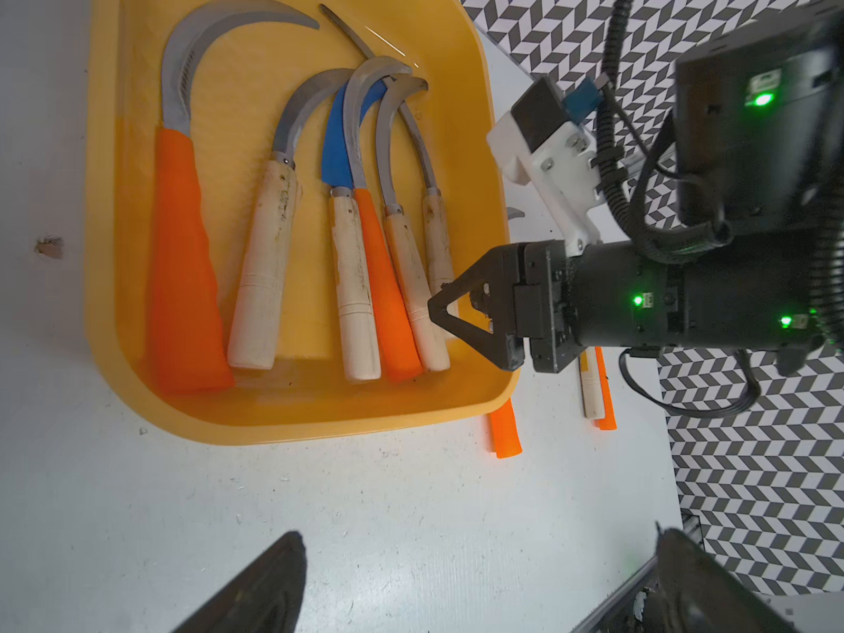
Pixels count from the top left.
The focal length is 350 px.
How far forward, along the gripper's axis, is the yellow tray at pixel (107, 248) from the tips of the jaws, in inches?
2.8 in.

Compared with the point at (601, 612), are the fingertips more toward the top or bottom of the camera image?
Top.

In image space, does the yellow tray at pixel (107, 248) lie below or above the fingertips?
Above.

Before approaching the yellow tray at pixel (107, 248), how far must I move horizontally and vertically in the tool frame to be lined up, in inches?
Left by 5.1 in / up by 2.1 in.

